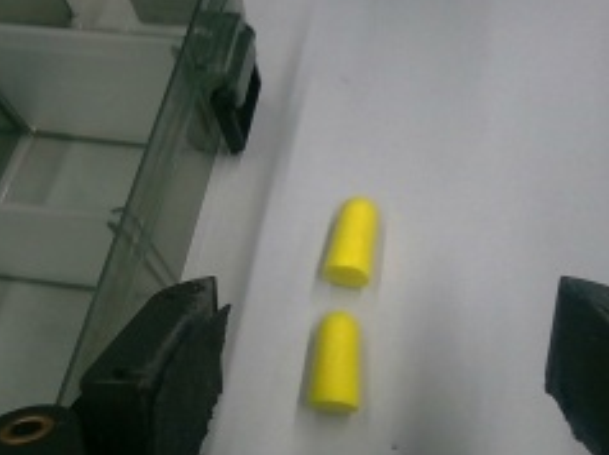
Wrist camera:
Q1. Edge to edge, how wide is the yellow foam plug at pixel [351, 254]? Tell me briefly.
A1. My estimate is 1.2 cm.

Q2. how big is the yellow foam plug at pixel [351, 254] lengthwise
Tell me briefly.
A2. My estimate is 2.6 cm.

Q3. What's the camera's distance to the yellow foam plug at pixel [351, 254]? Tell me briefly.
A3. Maybe 14.3 cm.

